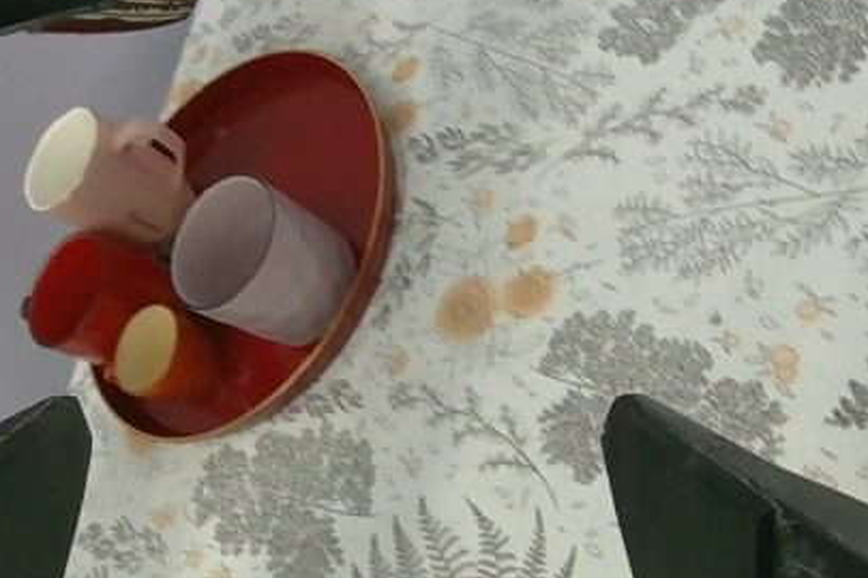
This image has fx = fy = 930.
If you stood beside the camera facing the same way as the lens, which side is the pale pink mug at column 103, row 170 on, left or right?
left
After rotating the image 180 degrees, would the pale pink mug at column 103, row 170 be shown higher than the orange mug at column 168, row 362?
no
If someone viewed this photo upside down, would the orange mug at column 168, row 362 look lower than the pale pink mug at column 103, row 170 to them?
no
